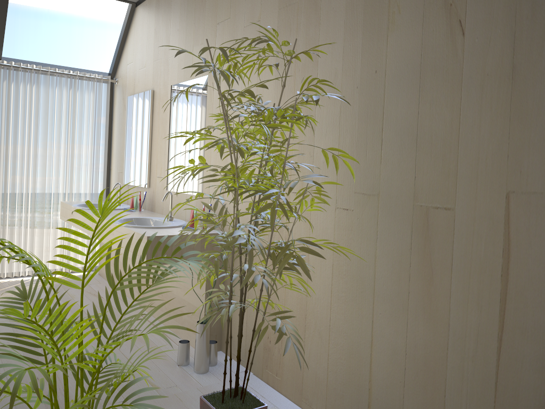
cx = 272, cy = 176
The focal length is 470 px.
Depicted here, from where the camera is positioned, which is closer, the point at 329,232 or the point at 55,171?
the point at 329,232

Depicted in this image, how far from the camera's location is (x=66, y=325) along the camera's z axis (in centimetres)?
134

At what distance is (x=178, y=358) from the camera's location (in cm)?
283

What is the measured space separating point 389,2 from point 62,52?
1403 cm

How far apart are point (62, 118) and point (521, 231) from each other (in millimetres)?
4427

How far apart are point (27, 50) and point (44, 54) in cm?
43

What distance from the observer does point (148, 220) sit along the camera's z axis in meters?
3.55

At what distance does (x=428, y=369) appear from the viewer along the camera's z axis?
179 cm

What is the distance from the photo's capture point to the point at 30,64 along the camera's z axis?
4.69 m

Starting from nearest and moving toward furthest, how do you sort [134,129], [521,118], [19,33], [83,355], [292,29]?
1. [521,118]
2. [83,355]
3. [292,29]
4. [134,129]
5. [19,33]

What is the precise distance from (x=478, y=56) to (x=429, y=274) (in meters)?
0.82

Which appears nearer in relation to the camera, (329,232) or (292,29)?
(329,232)

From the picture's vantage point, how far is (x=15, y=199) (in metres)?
4.54

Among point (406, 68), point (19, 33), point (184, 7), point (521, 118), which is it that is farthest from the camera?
point (19, 33)

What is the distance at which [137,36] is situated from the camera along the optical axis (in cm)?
458

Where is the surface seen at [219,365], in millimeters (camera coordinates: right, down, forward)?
(-320, 1145, 2850)

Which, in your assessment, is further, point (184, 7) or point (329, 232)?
point (184, 7)

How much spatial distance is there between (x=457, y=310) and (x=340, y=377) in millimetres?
741

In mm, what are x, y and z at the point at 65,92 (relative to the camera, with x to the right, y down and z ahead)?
(-2115, -855, 4806)

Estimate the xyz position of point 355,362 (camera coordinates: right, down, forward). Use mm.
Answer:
(370, 829, 2093)

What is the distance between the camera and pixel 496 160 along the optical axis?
5.22ft

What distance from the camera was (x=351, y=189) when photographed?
2.15m

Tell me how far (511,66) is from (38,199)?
4478 millimetres
